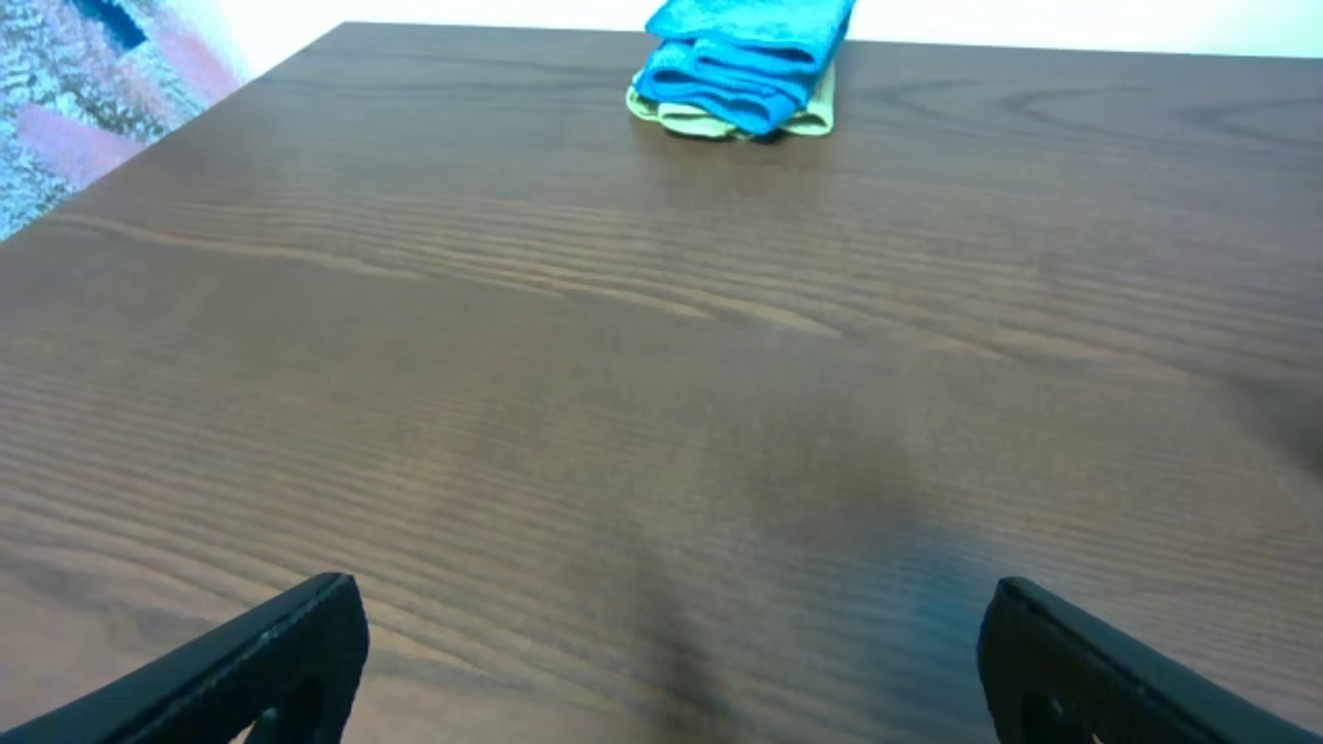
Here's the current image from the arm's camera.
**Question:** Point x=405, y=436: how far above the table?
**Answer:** 0.0 cm

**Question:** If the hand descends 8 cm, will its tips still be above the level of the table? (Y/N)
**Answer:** Y

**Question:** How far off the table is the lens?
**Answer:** 22.1 cm

